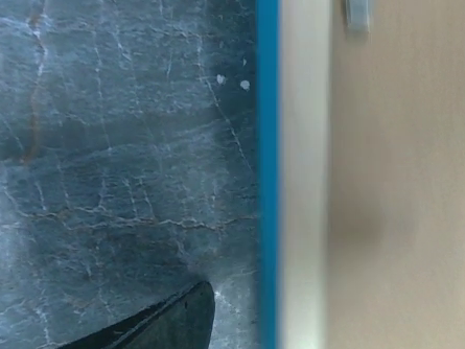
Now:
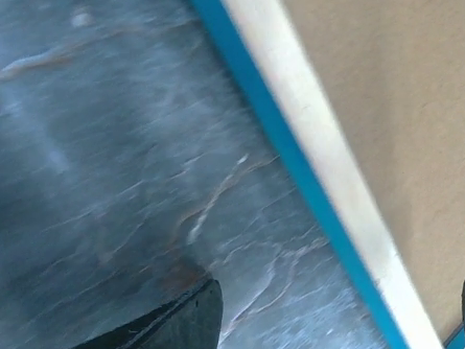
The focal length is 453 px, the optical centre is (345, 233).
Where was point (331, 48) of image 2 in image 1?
out of view
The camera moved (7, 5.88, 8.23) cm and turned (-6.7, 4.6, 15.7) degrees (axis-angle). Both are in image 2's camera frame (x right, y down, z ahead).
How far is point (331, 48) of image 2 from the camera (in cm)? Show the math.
Same point in image 1: out of view, so can't triangulate
Depth by eye ≈ 14.3 cm
